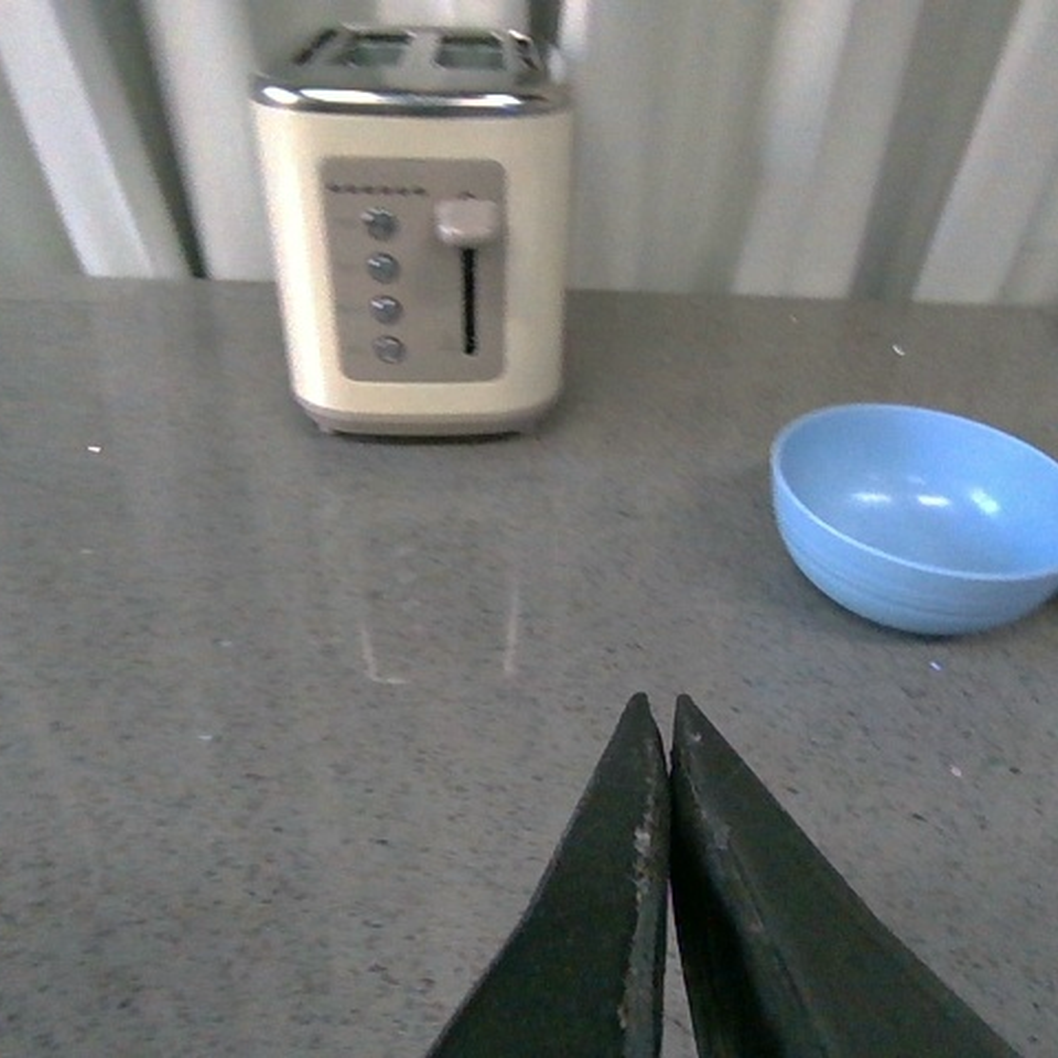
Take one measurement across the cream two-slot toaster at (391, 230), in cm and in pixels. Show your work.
True size ≈ 14.0 cm
Edge pixels: (272, 230), (565, 230)
Size in the image = 565 - 272 = 293 px
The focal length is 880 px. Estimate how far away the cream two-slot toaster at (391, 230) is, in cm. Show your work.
Depth = focal length * true size / size in the image = 880 * 14.0 / 293 = 42.0 cm
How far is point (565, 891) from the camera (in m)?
0.07
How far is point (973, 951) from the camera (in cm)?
26.1
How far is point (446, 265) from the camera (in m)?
0.42
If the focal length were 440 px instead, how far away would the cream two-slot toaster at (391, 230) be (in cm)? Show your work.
Depth = focal length * true size / size in the image = 440 * 14.0 / 293 = 21.0 cm
